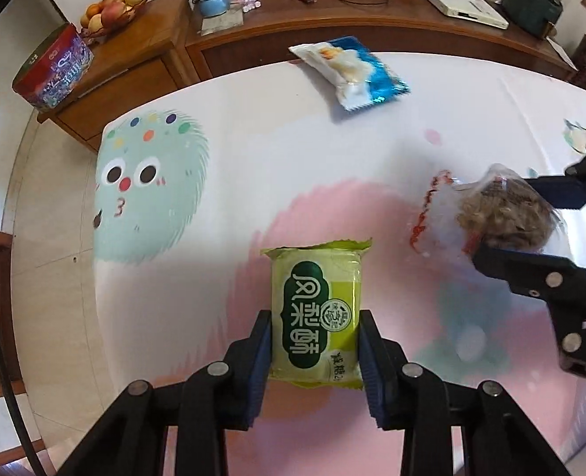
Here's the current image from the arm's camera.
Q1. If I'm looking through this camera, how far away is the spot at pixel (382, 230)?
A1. 5.5in

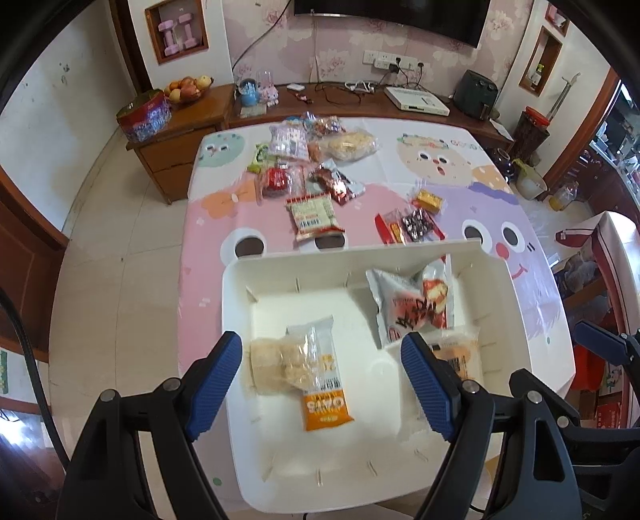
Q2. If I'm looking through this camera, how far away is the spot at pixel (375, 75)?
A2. 43.0in

